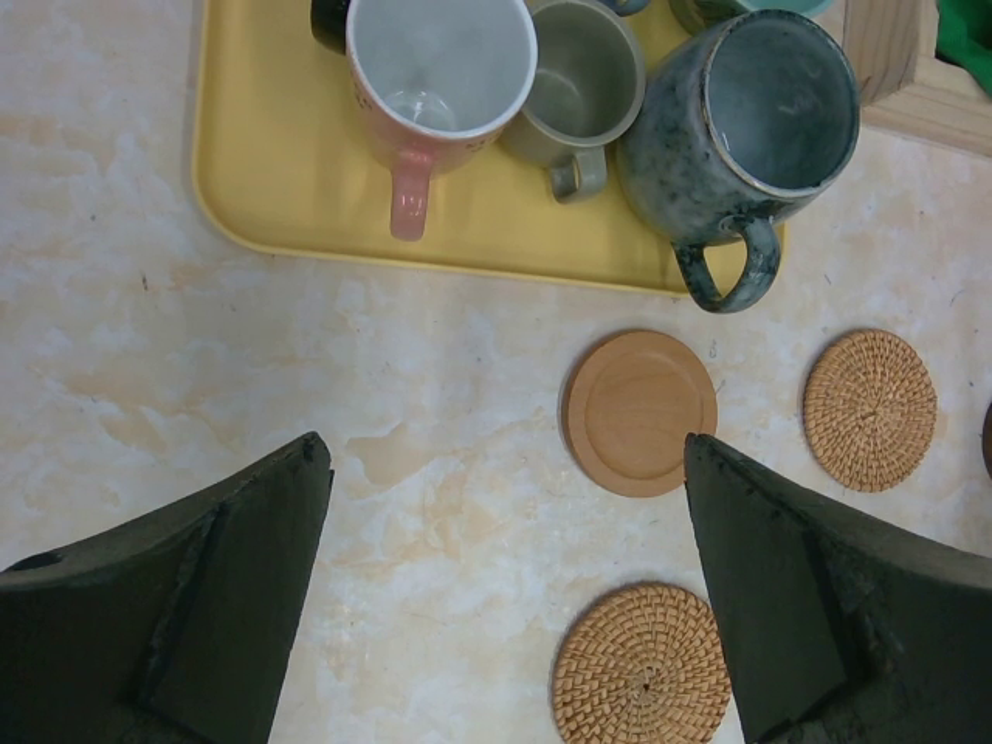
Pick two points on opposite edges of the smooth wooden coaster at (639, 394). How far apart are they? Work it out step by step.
Real size: about 8.9 cm
Edges: (592, 480), (682, 344)
Size in the image = sqrt((682 - 592)^2 + (480 - 344)^2) = 163 px
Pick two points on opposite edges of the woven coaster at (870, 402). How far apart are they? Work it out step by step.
Real size: about 9.8 cm
Edges: (869, 330), (869, 490)
Size in the image = 490 - 330 = 160 px
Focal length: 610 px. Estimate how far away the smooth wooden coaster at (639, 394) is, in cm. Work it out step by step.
Depth = focal length * real size / size in the image = 610 * 8.9 / 163 = 33.3 cm
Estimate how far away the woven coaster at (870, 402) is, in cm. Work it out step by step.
Depth = focal length * real size / size in the image = 610 * 9.8 / 160 = 37.4 cm
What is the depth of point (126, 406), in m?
0.27
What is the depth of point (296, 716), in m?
0.28
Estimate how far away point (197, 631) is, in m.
0.09
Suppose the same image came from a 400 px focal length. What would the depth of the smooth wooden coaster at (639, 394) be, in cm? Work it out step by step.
Depth = focal length * real size / size in the image = 400 * 8.9 / 163 = 21.8 cm
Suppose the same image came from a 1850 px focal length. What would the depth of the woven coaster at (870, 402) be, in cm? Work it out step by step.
Depth = focal length * real size / size in the image = 1850 * 9.8 / 160 = 113.3 cm
